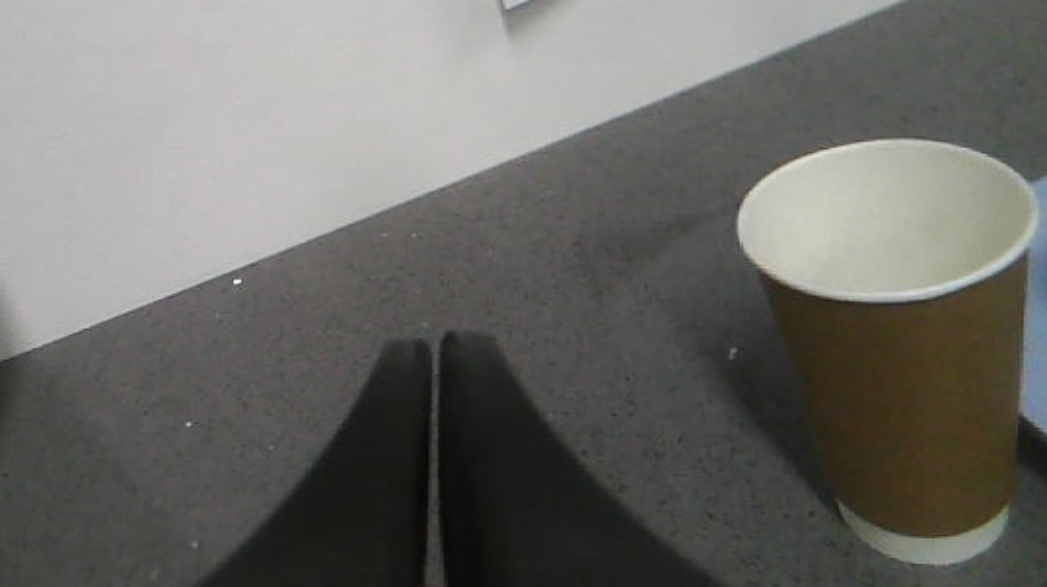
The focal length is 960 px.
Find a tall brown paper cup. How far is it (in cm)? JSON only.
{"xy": [888, 245], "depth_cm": 35.0}
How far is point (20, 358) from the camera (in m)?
0.68
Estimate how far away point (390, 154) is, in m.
0.69
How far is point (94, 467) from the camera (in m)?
0.55
